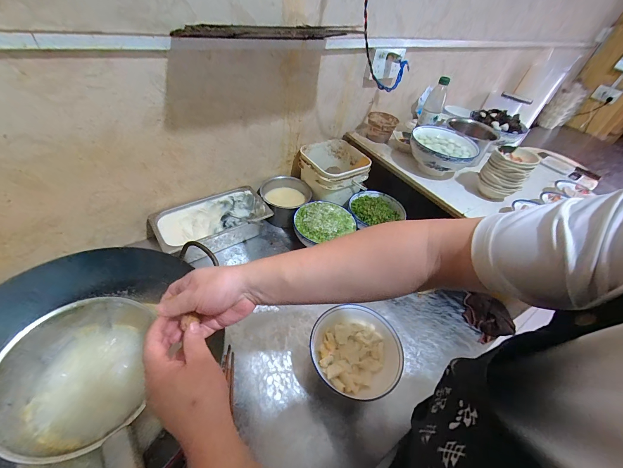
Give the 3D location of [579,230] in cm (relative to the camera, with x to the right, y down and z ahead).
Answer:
(22.3, -0.3, 22.5)

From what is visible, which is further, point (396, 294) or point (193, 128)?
point (193, 128)

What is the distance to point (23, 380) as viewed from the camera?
438 millimetres

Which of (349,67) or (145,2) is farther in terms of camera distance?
(349,67)

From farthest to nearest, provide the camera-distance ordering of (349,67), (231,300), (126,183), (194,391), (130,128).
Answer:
(349,67) > (126,183) > (130,128) > (231,300) > (194,391)

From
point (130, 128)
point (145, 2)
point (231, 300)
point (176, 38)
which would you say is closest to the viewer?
point (231, 300)

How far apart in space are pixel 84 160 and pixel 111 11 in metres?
0.309

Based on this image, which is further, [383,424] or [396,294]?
[383,424]

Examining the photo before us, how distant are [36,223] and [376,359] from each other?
86.5 cm

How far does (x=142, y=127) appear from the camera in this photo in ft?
2.109

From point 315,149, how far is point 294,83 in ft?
0.878

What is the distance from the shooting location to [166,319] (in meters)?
0.343

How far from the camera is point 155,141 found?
0.682m

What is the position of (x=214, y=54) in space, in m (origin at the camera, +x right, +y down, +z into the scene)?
(-0.225, -0.417, 0.628)

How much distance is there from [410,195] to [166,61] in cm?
80.7

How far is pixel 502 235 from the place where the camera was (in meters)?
0.267

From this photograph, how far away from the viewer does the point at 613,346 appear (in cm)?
19.3

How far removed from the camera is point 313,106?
35.63 inches

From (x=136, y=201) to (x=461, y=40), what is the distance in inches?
55.10

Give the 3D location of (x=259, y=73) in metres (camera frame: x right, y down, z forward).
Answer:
(-0.136, -0.421, 0.711)

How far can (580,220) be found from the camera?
0.229m

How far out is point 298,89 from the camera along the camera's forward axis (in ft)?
2.671

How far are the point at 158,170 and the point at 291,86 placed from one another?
17.16 inches
